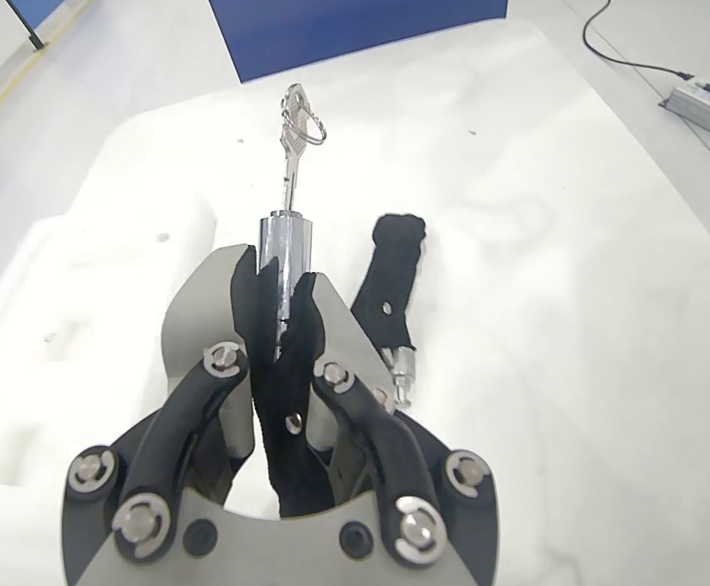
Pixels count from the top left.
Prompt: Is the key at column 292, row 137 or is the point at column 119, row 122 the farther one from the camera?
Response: point at column 119, row 122

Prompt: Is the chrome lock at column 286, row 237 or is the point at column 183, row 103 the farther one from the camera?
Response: point at column 183, row 103

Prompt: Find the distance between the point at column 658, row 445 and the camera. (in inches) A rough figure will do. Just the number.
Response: 8

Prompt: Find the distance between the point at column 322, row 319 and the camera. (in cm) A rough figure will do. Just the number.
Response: 11

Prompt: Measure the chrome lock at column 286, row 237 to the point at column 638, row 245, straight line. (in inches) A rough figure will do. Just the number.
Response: 10

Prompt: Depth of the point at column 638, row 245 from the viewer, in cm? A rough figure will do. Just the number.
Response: 28

